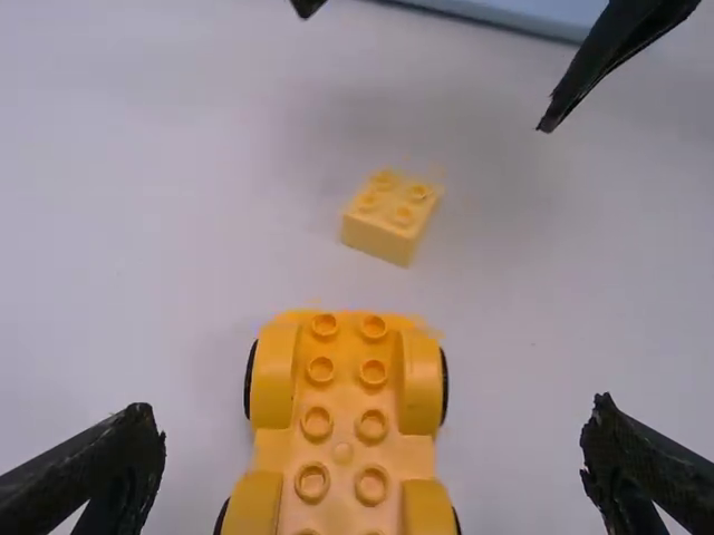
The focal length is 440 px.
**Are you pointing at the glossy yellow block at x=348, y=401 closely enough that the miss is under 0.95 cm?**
No.

